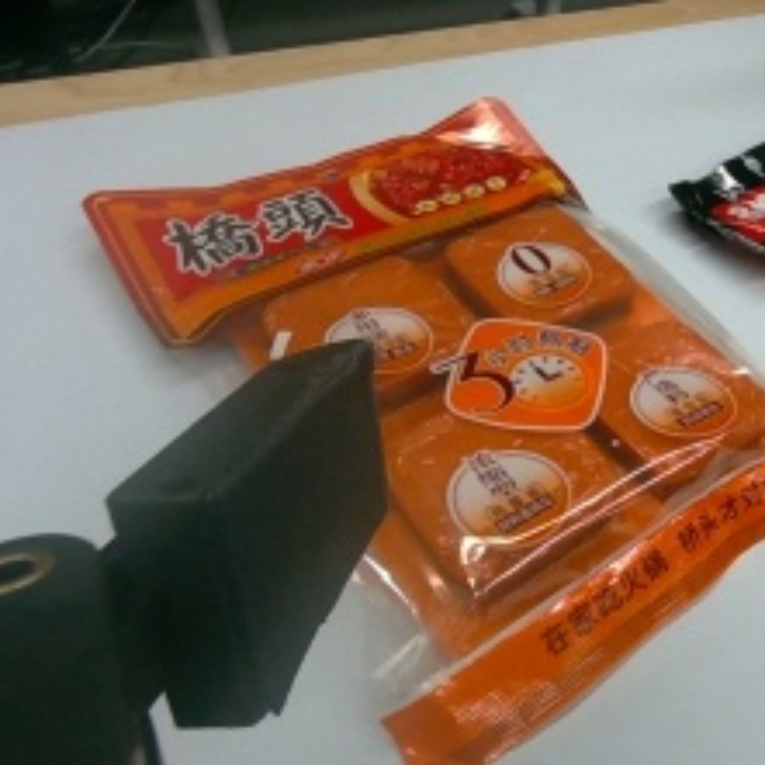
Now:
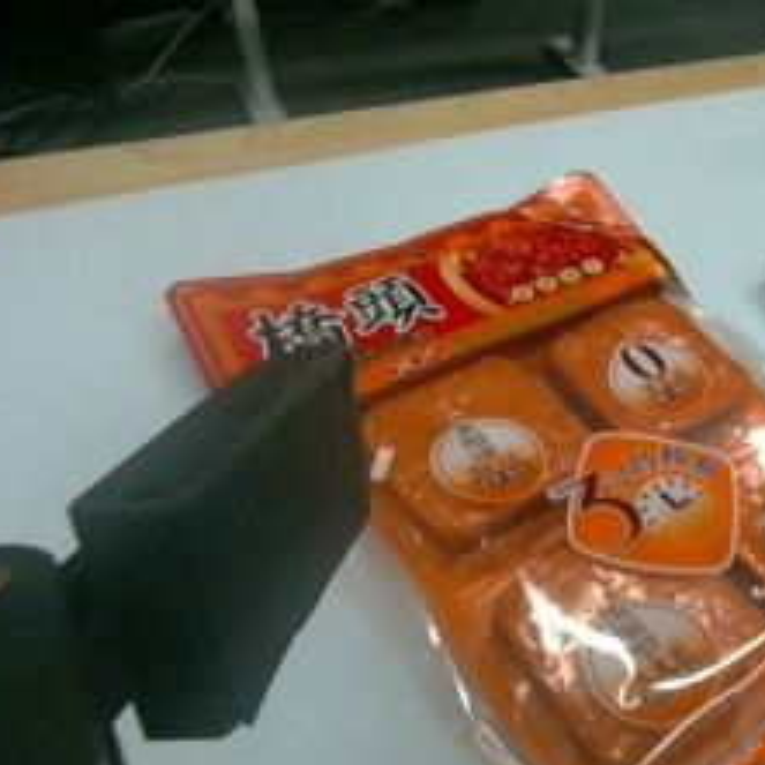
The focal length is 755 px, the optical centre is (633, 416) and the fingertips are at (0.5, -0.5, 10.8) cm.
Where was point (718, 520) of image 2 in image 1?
[585, 389]
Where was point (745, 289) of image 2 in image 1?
[646, 204]
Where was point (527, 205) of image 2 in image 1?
[439, 130]
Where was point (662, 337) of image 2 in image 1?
[552, 240]
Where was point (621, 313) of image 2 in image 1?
[517, 222]
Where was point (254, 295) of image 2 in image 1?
[170, 207]
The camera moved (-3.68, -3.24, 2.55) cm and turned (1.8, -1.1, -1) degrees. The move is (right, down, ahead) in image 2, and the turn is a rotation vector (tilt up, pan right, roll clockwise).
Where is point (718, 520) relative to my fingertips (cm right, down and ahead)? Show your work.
Same point in image 1: (585, 389)
Lens distortion: small
Corrected for the turn = (585, 389) rotated by (-1.8, 1.1, 1) degrees = (600, 412)
Shift in x = 600 - 718 = -118 px
Pixels from centre = 600 - 633 = -33 px
Depth = (focal length · move right - pixels from centre · move ahead) / shift = (755 · (-3.68) - (-33) · 2.55) / (-118) = (-2778.4 - (-84.15)) / (-118) = -2694.25 / (-118) = 22.8 cm
Right of the camera = (x - centre x) · depth / focal length = (718 - 633) · 22.8 / 755 = 2.6 cm
Down from the camera = (y - centre y) · depth / focal length = (520 - 416) · 22.8 / 755 = 3.1 cm
From the fingertips = (right, down, depth) - fingertips = (2.6, 3.1, 22.8) - (0.5, -0.5, 10.8) = (2.1, 3.6, 12.0) cm
Between the fingers? no
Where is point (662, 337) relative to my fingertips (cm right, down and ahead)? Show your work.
Same point in image 1: (552, 240)
Lens distortion: small
Corrected for the turn = (552, 240) rotated by (-1.8, 1.1, 1) degrees = (570, 264)
Shift in x = 570 - 662 = -92 px
Pixels from centre = 570 - 633 = -63 px
Depth = (focal length · move right - pixels from centre · move ahead) / shift = (755 · (-3.68) - (-63) · 2.55) / (-92) = (-2778.4 - (-160.65)) / (-92) = -2617.75 / (-92) = 28.5 cm
Right of the camera = (x - centre x) · depth / focal length = (662 - 633) · 28.5 / 755 = 1.1 cm
Down from the camera = (y - centre y) · depth / focal length = (337 - 416) · 28.5 / 755 = -3.0 cm
From the fingertips = (right, down, depth) - fingertips = (1.1, -3.0, 28.5) - (0.5, -0.5, 10.8) = (0.6, -2.5, 17.7) cm
Between the fingers? no
